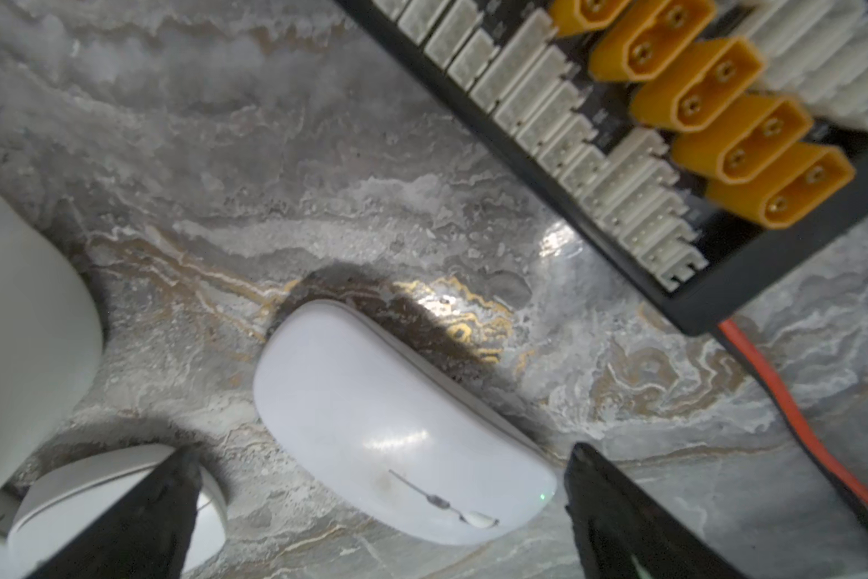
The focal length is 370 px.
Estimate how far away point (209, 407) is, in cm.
14.9
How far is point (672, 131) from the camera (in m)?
0.086
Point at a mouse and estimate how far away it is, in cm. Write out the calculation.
Position in the image: (376, 422)
Opposite edges: (268, 342), (516, 528)
Apparent span = √((516 − 268)² + (528 − 342)²) = 310 px
Actual span ≈ 10.3 cm
Distance from the camera = focal length × actual span / apparent span = 370 × 10.3 / 310 = 12.3 cm
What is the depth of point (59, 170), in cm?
11.9
